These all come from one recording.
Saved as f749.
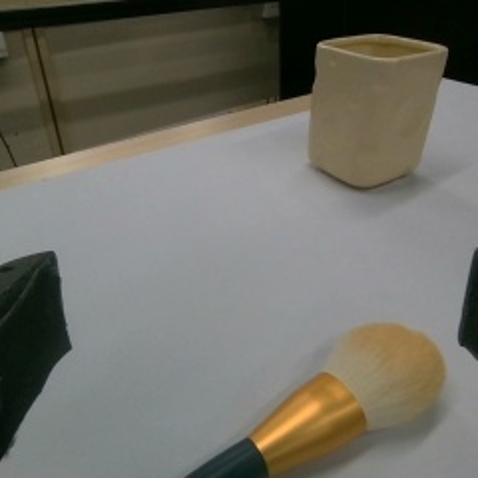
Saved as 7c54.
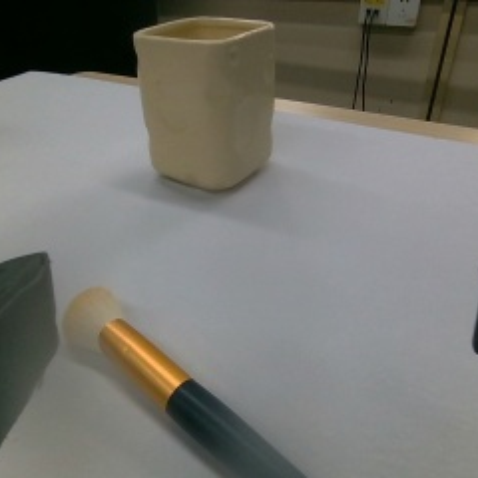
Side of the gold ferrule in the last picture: left.
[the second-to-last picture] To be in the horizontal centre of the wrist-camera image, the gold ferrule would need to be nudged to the left.
